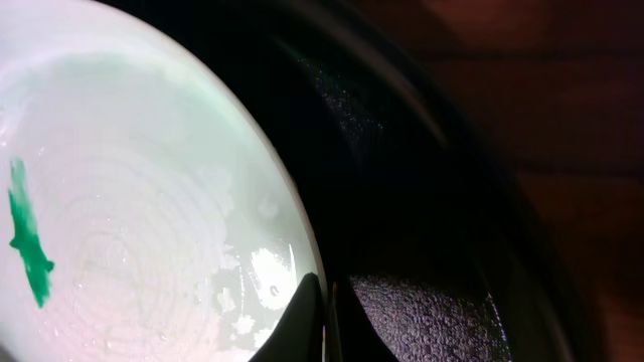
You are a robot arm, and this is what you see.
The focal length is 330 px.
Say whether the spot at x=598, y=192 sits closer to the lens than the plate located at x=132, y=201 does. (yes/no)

yes

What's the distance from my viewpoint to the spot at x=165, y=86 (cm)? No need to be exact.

The depth is 11 centimeters.

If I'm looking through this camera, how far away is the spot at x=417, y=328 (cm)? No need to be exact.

Roughly 10 centimeters.

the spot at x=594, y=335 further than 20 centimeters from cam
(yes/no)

no

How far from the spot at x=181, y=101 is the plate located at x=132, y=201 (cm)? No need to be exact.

About 4 centimeters, straight-line.

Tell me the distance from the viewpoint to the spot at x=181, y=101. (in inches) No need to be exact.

Estimated at 4 inches.

